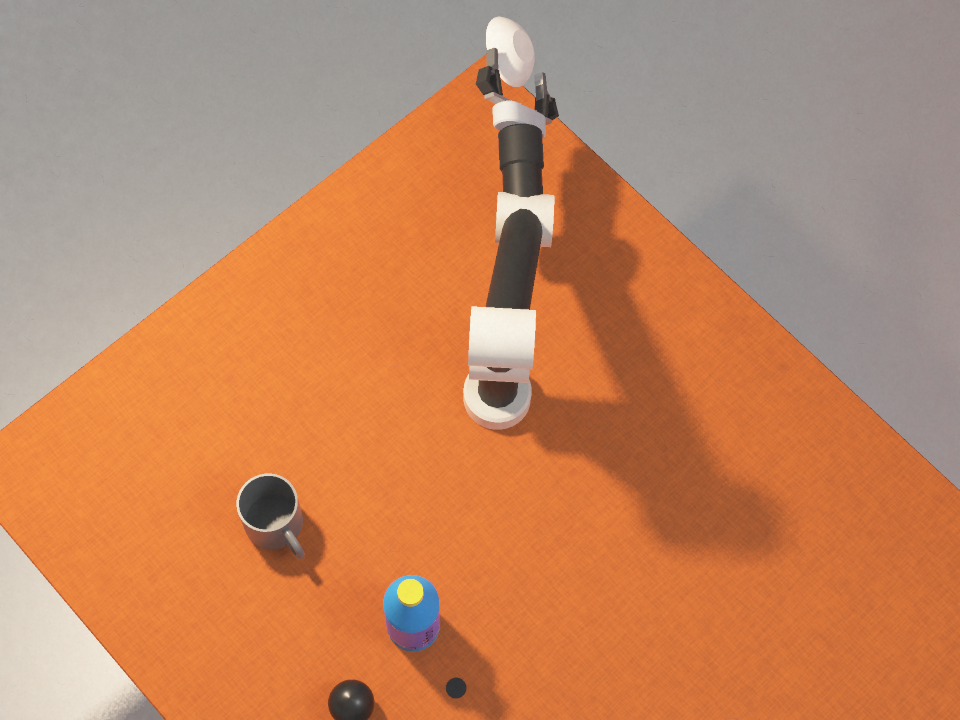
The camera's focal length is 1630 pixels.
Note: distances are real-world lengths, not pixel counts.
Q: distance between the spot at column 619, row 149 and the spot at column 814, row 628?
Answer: 5.0 ft.
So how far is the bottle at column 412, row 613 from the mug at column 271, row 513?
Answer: 0.9 ft.
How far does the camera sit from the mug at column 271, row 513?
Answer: 6.9 ft.
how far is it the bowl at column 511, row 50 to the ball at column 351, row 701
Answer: 2.9 ft.
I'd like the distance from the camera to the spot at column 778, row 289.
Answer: 10.7 ft.
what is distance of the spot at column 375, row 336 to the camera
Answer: 7.3 ft.
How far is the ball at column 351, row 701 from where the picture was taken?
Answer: 6.4 ft.
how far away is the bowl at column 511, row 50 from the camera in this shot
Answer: 7.2 ft.
